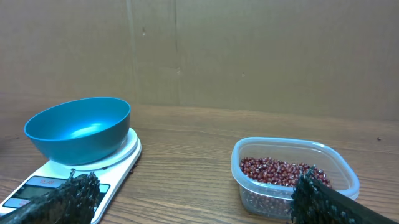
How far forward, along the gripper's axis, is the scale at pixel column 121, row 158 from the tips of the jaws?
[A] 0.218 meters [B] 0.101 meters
[A]
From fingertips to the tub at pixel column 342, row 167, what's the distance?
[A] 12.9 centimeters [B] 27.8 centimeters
[B]
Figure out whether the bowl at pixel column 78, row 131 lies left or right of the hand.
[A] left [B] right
[A]
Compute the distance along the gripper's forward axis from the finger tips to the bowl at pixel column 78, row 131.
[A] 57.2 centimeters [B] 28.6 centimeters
[B]
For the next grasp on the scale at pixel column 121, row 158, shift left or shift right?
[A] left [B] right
[A]
